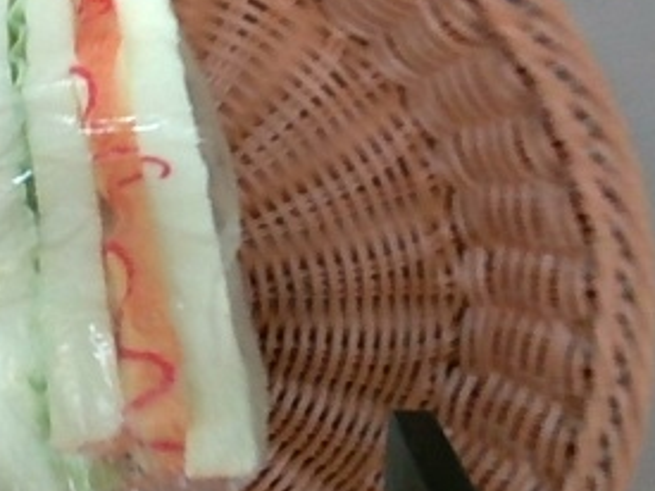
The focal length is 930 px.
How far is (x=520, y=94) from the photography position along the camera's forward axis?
0.236 meters

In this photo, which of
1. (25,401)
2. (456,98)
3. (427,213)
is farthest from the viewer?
(427,213)

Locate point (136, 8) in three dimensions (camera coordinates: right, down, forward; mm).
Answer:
(-43, -54, 202)

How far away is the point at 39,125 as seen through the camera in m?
0.185

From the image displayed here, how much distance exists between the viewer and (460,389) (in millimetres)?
293

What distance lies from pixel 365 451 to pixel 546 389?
62mm

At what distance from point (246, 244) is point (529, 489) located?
0.333ft

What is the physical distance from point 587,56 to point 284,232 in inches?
3.81

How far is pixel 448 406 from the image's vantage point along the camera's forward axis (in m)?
0.295

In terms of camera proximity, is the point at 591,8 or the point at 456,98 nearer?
the point at 456,98

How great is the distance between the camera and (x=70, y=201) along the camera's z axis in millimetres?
176

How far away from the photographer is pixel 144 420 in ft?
0.554

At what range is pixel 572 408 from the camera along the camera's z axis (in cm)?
26.1

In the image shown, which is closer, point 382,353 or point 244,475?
point 244,475

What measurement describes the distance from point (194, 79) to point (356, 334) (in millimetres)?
110

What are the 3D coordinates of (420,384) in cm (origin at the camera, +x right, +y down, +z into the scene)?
(2.7, 4.1, 29.5)

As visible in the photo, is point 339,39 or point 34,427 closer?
point 34,427

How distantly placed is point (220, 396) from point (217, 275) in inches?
0.88

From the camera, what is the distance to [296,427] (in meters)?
0.294

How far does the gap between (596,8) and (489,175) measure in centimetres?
6.6

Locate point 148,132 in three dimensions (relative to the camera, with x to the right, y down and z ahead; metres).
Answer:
(-0.036, -0.023, 0.183)

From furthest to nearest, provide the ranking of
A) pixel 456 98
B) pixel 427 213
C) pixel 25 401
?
1. pixel 427 213
2. pixel 456 98
3. pixel 25 401

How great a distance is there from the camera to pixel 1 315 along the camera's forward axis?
6.73 inches
